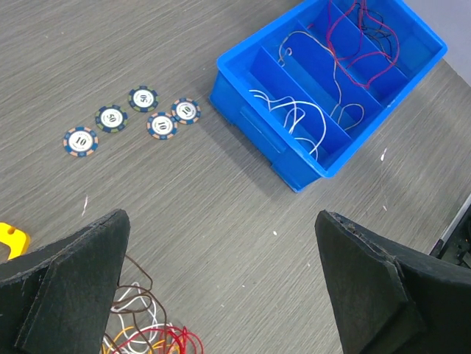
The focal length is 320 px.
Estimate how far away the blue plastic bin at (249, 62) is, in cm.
42.8
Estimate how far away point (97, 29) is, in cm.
45.2
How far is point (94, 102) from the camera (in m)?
0.418
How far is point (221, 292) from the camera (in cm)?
38.7
